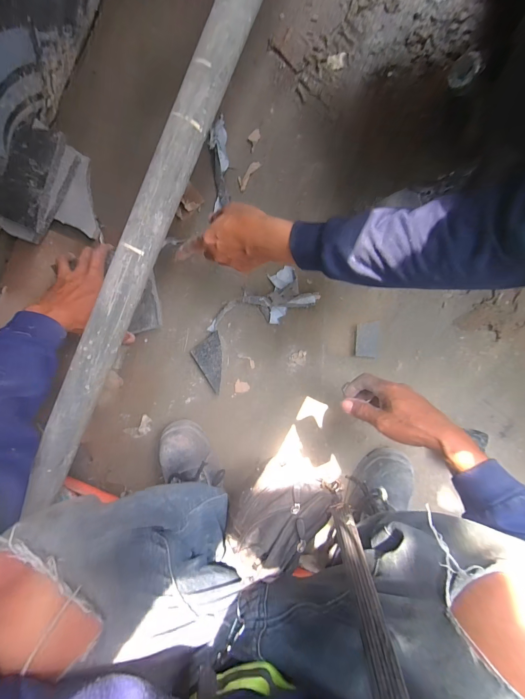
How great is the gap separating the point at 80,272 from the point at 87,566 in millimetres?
449

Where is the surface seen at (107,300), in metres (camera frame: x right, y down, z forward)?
(-0.197, -0.062, 0.383)

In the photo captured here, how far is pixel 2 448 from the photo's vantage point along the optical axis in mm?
306

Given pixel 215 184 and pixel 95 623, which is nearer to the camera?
pixel 95 623

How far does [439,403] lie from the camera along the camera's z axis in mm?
624

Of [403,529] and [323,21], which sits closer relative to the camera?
[403,529]

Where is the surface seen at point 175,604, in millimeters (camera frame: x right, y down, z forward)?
(-79, 231, 272)

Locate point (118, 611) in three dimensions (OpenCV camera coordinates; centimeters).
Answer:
(-10.6, 19.2, 22.1)

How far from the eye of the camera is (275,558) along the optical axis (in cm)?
39.9

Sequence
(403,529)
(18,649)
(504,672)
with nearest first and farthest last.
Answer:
(18,649) < (504,672) < (403,529)

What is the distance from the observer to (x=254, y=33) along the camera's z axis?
1.846 feet

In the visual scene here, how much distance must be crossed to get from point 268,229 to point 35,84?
0.538m

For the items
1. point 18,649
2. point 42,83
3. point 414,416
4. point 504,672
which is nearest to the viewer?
point 18,649

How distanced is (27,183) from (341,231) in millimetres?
579

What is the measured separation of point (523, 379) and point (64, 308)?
862 millimetres

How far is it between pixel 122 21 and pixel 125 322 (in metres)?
0.632

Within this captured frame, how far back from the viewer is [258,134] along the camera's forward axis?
1.898 ft

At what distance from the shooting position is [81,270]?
0.512 m

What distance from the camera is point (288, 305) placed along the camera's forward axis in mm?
600

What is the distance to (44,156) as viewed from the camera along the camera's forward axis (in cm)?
54.0

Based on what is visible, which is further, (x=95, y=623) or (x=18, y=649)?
(x=95, y=623)

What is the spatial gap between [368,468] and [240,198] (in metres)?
0.592

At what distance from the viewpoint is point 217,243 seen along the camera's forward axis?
38.8 centimetres
